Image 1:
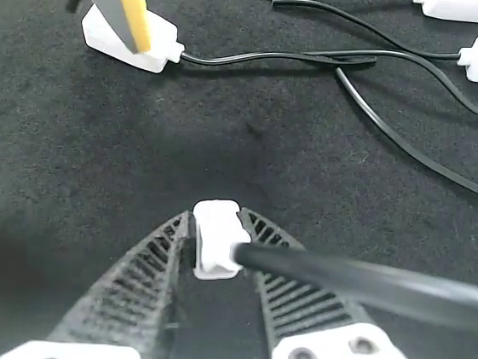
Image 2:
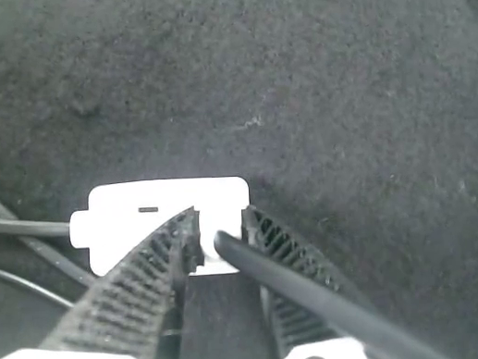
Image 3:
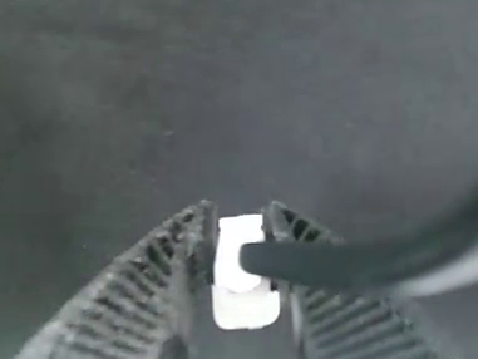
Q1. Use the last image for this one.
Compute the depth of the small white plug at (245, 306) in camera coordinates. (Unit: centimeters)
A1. I'd estimate 12.3 centimetres.

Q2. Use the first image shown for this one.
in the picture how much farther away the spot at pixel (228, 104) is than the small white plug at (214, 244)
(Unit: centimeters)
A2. The spot at pixel (228, 104) sits 11.3 centimetres further back.

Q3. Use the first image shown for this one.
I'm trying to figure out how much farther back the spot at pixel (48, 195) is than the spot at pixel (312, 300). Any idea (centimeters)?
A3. Estimated 11.0 centimetres.

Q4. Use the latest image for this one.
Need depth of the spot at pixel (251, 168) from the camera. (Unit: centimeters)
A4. Roughly 18.5 centimetres.

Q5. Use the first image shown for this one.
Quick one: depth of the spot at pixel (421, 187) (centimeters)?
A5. Roughly 22.3 centimetres from the viewpoint.

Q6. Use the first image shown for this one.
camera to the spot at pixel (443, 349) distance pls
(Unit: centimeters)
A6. Depth: 19.2 centimetres.

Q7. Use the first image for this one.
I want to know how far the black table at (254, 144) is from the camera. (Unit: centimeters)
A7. That's 22.3 centimetres.

